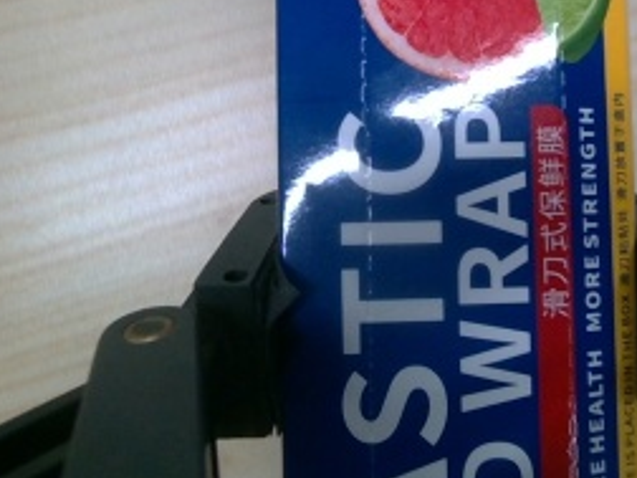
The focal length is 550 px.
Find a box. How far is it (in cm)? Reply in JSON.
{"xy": [461, 385], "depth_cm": 8.0}
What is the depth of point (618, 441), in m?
0.081
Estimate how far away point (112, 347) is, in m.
0.063
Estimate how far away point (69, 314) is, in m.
0.115
